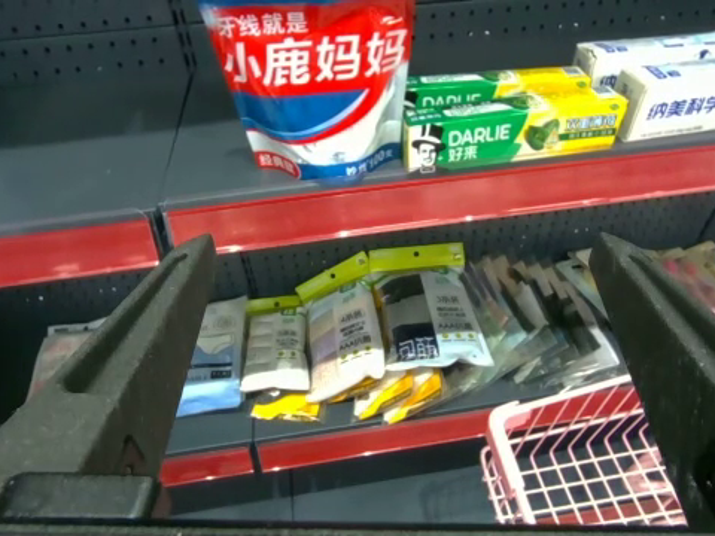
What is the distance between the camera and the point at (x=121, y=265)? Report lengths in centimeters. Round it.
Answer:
40
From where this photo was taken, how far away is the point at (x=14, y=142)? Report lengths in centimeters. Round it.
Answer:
49
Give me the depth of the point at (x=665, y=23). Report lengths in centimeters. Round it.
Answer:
66
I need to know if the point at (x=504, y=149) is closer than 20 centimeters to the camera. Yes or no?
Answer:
no
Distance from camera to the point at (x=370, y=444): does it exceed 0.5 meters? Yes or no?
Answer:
yes
